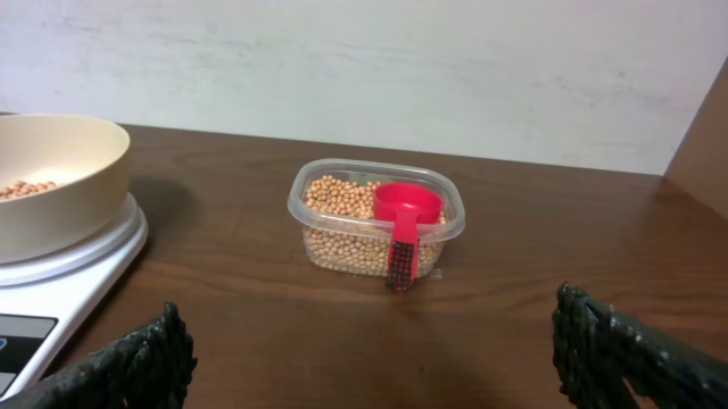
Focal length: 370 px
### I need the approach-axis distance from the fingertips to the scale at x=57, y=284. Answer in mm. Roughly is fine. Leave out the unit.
152

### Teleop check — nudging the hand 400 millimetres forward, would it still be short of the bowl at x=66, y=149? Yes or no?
no

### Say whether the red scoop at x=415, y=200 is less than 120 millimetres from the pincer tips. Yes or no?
no

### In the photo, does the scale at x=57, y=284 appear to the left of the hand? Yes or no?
yes

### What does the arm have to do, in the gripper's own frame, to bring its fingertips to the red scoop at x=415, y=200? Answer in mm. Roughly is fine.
right by 51, down by 75, forward by 254

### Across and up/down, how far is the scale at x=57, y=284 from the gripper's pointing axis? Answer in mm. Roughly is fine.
left by 230, down by 100

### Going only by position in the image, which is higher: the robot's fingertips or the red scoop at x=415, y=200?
the red scoop at x=415, y=200

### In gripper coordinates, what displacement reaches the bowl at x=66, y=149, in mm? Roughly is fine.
left by 287, down by 29, forward by 270

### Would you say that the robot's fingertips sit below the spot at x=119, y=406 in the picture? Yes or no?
no

